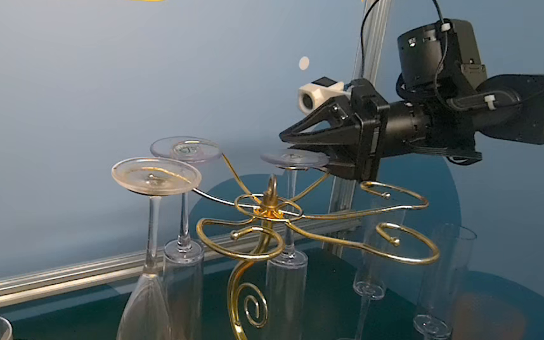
Give the depth of the surface at x=543, y=214 relative to the camera. A rough figure will do. Write numbers in words. eighty-one centimetres
Give me the depth of the surface at x=446, y=41. A rough figure will do. Write numbers in words. forty-nine centimetres
How much farther into the scene does the surface at x=542, y=192 lie than the surface at x=67, y=225? A rough figure will do. Write numbers in words. sixteen centimetres
How much is the distance from the surface at x=446, y=41 to the surface at x=67, y=225? A rough figure will do. Write numbers in words. fifty-six centimetres
What distance separates the surface at x=470, y=333 from the camera? A rough figure will do. Write numbers in words. seventy-one centimetres
I'd like the distance from the camera to the surface at x=354, y=125. A rough figure will do. Write numbers in words. forty-seven centimetres
What depth would a depth sensor at the camera report for the surface at x=74, y=27? A rough figure will do. Write numbers in words. fifty-six centimetres
